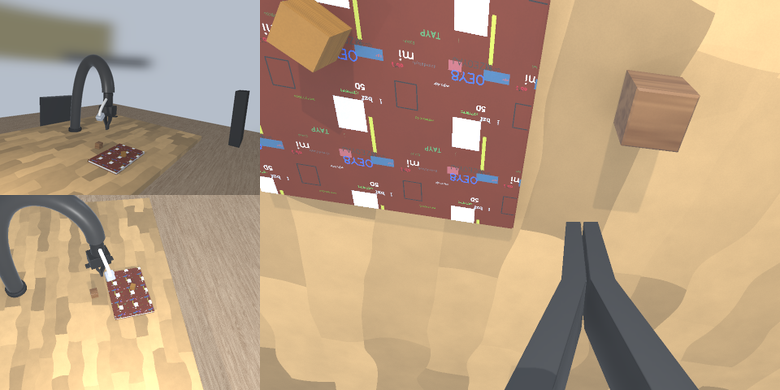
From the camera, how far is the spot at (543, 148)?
0.216 m
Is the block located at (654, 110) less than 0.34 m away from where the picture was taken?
yes
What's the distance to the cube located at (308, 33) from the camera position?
0.159 m
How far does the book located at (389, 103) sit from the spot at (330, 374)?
0.375 m
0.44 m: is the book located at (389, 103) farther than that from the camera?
no
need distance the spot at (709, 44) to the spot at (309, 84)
0.217 m
